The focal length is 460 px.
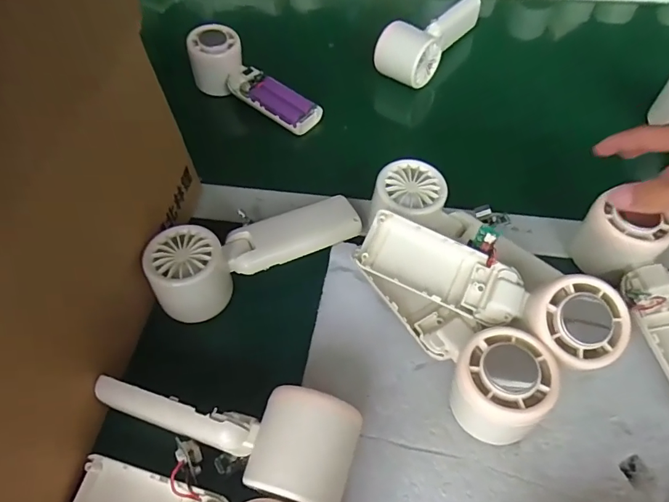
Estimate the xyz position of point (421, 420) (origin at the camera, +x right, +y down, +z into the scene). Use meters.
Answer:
(0.056, 0.109, 0.298)

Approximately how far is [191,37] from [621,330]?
1.566 ft

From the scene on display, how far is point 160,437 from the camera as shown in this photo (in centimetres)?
28.3

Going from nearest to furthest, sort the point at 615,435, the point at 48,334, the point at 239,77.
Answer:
the point at 48,334 < the point at 615,435 < the point at 239,77

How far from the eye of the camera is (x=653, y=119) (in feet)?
1.514

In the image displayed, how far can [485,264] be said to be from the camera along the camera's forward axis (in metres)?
0.310

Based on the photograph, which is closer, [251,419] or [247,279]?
[251,419]

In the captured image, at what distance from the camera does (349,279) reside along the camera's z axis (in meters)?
0.356

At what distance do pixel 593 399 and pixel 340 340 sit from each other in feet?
0.566

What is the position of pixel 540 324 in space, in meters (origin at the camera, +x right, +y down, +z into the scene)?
(0.123, 0.043, 0.274)

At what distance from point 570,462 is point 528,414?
2.71 inches

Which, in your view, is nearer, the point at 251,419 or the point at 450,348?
the point at 251,419

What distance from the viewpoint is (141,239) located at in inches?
12.82

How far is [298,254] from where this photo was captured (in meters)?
0.359

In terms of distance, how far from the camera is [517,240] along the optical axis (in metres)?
0.396

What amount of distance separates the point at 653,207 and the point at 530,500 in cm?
19.6

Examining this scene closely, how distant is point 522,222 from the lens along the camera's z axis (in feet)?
1.309

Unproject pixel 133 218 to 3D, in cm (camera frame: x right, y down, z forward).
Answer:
(-13.8, -2.3, 31.8)

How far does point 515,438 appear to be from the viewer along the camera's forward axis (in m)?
0.292

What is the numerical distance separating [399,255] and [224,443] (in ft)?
0.521

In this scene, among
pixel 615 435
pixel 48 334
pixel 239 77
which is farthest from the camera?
pixel 239 77

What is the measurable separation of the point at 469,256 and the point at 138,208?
232 millimetres

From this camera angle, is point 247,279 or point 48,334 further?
point 247,279
